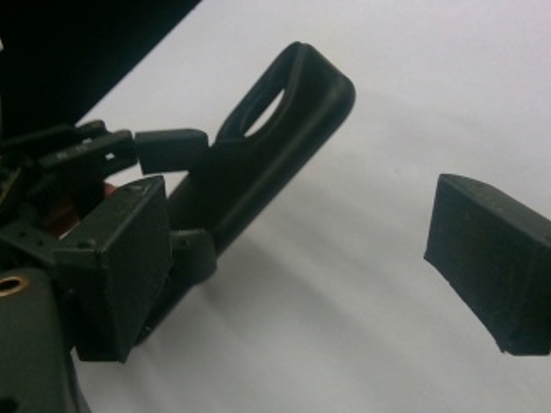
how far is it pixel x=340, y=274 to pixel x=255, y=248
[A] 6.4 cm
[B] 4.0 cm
[A]
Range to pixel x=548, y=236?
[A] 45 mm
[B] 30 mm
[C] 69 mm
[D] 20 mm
[C]
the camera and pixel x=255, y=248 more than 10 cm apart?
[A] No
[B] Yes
[B]
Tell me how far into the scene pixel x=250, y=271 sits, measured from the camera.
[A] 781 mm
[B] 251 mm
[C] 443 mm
[B]
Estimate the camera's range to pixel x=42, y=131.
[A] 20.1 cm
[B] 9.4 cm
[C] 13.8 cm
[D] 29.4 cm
[A]
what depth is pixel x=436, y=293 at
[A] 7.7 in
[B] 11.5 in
[A]
